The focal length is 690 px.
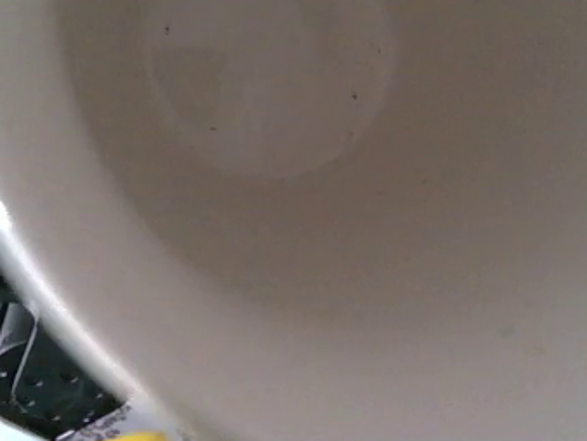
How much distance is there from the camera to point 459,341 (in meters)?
0.075

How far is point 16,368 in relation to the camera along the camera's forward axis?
280 millimetres

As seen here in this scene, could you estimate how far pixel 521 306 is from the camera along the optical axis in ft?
0.253

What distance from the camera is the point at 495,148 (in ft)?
0.340

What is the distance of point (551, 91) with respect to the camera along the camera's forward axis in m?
0.096

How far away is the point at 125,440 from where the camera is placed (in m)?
0.089

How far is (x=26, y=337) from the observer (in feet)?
0.894
